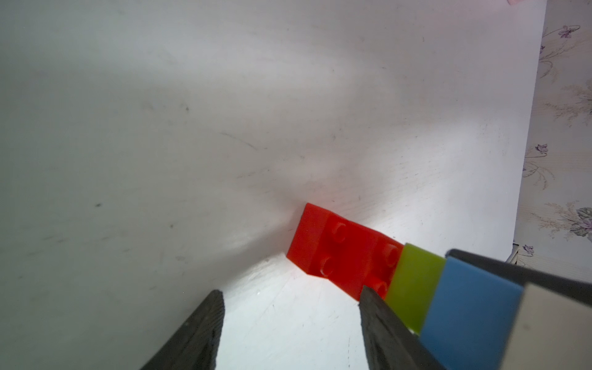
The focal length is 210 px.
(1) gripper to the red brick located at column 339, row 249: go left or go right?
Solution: Looks like right.
